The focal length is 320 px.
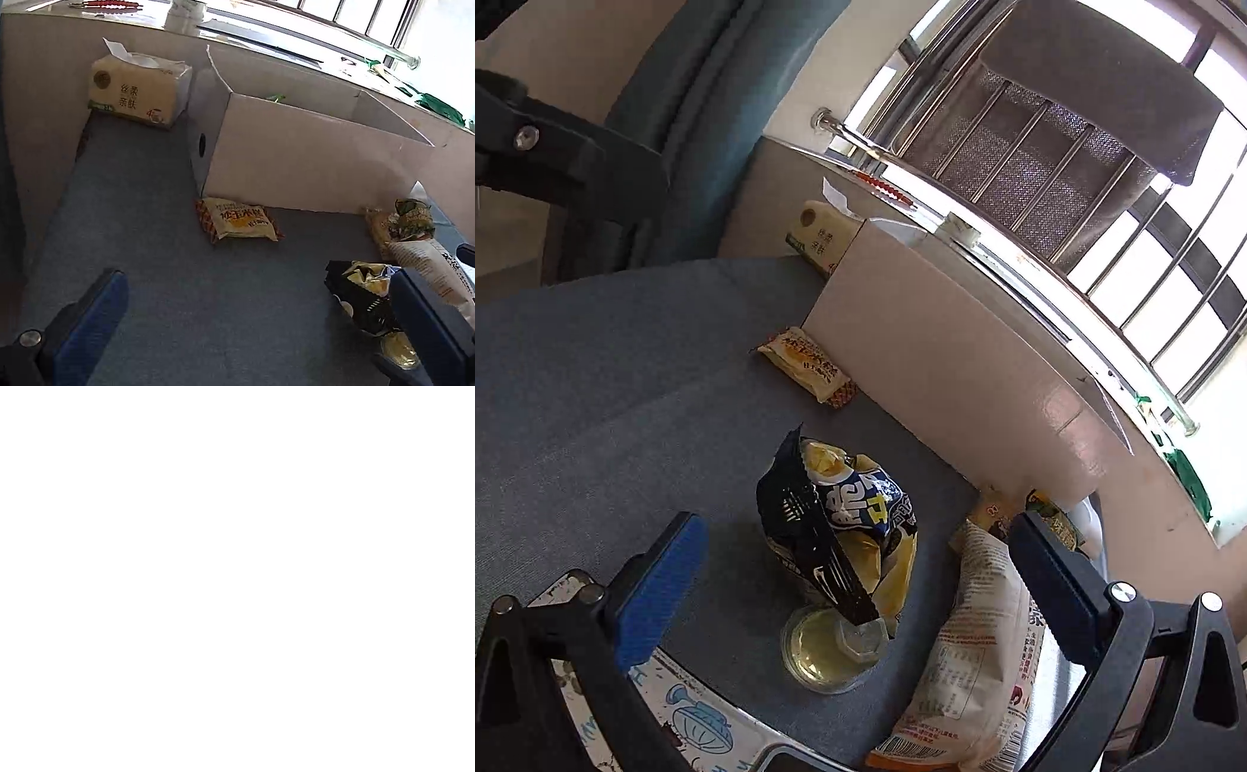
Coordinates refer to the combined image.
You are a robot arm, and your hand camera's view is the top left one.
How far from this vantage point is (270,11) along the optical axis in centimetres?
85.3

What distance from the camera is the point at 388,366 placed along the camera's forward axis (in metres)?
0.161

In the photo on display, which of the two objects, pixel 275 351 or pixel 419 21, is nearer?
pixel 275 351

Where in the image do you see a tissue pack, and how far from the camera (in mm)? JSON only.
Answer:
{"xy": [139, 95], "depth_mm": 404}

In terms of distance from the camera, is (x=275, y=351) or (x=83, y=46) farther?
(x=83, y=46)

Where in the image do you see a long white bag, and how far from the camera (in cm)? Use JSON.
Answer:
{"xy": [432, 265], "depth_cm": 27.3}

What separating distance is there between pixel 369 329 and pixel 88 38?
558 millimetres

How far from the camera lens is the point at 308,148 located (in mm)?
316

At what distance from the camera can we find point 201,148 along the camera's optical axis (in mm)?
352

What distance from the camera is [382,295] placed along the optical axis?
0.661 ft

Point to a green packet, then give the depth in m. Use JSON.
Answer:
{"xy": [411, 219], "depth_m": 0.343}

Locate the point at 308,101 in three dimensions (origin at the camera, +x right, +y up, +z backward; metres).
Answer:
(0.116, 0.150, -0.500)

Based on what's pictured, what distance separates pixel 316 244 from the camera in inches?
12.81

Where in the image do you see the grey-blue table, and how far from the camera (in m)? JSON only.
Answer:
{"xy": [190, 337], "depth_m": 0.204}

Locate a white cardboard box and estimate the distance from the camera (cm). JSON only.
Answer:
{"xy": [298, 157], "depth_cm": 32.1}

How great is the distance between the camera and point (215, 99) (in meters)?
0.314

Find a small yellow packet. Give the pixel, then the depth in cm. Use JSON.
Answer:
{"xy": [239, 221], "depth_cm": 29.4}

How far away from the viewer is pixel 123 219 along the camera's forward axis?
0.906ft

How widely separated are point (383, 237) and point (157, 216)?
0.830 feet

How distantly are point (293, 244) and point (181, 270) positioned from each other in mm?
123

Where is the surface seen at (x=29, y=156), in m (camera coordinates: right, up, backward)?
(-0.440, 0.071, -0.560)

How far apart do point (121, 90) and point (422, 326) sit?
42.9 centimetres
